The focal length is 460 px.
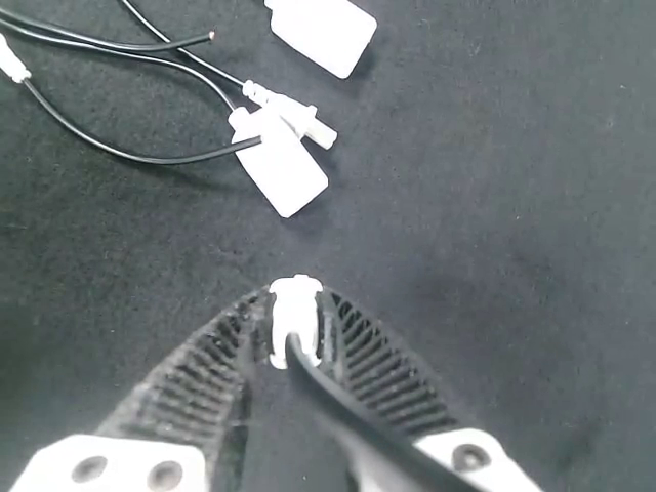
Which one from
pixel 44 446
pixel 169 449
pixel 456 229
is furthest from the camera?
pixel 456 229

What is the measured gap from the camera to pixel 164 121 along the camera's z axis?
0.233 m

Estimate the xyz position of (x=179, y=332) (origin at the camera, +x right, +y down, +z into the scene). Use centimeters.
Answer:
(-7.9, 4.3, 23.1)

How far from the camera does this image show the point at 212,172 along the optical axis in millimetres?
237

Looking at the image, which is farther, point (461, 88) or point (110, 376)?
point (461, 88)

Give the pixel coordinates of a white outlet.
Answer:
(282, 175)

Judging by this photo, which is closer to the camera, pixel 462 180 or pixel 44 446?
pixel 44 446

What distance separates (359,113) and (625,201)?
177mm

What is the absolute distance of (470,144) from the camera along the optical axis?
268 mm

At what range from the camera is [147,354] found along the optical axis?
227mm

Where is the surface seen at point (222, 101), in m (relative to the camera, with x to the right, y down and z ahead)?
(-0.060, -0.075, 0.240)

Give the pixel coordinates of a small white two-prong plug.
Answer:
[295,297]

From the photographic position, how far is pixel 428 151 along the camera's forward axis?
26.3cm

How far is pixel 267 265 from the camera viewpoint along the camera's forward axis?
241 mm

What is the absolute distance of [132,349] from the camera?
22.6 centimetres

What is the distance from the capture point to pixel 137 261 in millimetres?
227

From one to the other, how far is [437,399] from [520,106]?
23.5 cm

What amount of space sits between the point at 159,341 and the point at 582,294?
243mm

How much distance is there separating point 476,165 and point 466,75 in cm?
5.2
